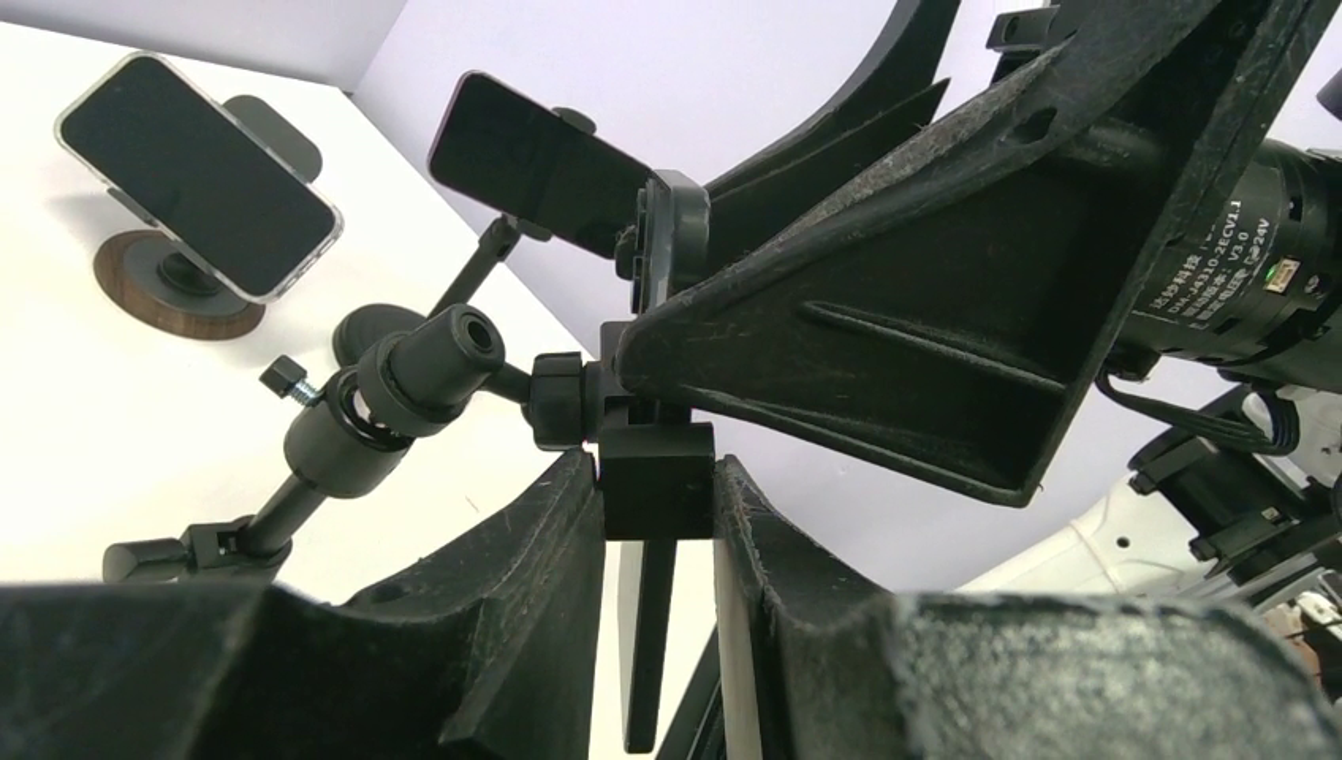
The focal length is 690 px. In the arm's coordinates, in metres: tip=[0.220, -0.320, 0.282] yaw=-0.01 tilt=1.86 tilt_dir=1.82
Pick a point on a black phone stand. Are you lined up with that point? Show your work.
Black phone stand: at (160, 288)
Spot straight below the gripper: (658, 463)
Offset right in the image ~ -0.202 m
Offset up in the image ~ 0.269 m
Image right, in the arm's axes = (cos(yaw), sin(yaw)) = (cos(-0.01), sin(-0.01)) = (1.000, -0.010)
Image up, in the arm's axes = (-sin(yaw), cos(yaw)) = (0.010, 1.000)
Move = offset right * image right + offset up * image up = -0.202 * (1.000, -0.010) + 0.269 * (0.010, 1.000) = (-0.199, 0.271) m
Goal = tip + move = (0.220, -0.320) + (-0.199, 0.271) = (0.021, -0.049) m
Distance to move = sqrt((-0.199)**2 + 0.271**2) = 0.336 m
Lined up (within 0.02 m)? 0.336 >= 0.02, so no
